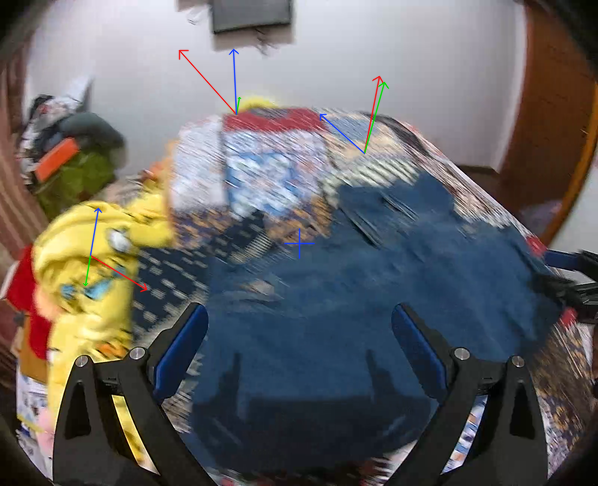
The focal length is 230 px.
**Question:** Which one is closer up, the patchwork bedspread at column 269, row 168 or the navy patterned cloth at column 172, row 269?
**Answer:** the navy patterned cloth

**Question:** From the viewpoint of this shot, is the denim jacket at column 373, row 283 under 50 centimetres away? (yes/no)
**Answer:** yes

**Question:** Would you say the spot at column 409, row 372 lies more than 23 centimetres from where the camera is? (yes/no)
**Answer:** no

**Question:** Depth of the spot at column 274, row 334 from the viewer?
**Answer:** 19.0 centimetres

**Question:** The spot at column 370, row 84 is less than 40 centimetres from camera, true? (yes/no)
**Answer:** no

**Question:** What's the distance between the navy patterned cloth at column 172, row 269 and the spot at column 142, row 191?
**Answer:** 22.4 centimetres

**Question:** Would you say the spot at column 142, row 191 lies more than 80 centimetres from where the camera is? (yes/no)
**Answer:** no

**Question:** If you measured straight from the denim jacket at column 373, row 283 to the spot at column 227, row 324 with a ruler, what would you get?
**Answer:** 15.1 centimetres

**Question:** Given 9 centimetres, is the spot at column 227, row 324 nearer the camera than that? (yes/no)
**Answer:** no

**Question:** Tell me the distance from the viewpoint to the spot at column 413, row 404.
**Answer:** 13.6 centimetres

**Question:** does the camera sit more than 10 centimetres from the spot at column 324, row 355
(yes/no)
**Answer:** yes

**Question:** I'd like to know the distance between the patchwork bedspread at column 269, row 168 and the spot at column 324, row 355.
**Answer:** 34.4 centimetres

